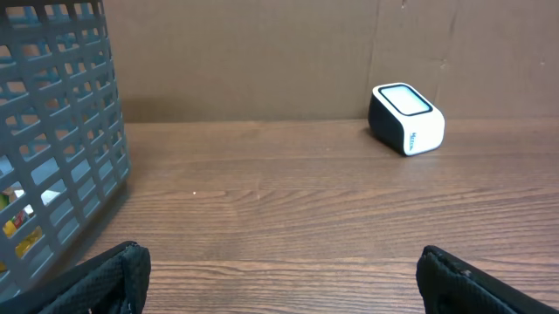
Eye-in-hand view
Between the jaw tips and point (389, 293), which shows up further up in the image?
the jaw tips
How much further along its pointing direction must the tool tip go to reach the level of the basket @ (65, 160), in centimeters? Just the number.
15.5
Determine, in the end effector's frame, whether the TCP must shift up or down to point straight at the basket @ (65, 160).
down
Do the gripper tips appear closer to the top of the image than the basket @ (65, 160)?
no
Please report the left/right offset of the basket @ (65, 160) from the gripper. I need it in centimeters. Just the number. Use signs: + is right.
-19.4
